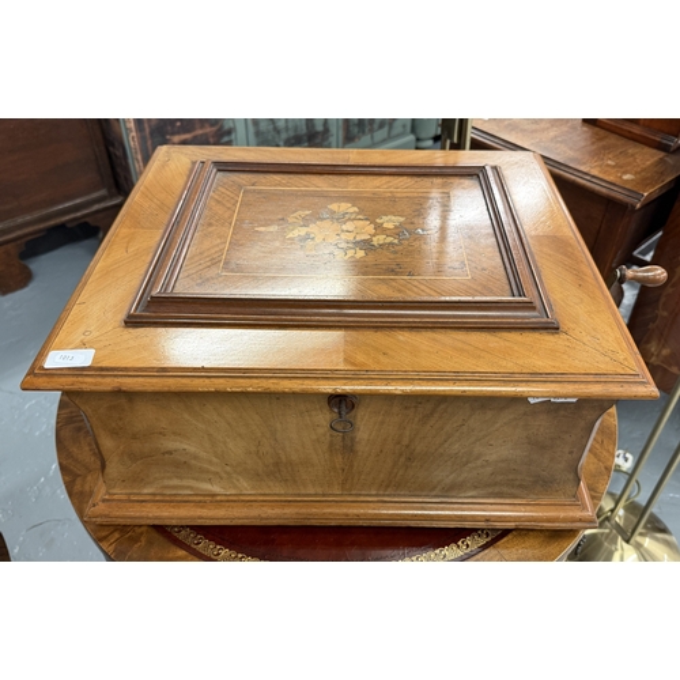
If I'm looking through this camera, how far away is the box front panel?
About 87.9 centimeters
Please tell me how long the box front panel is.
About 44.6 centimeters
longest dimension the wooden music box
About 54.5 centimeters
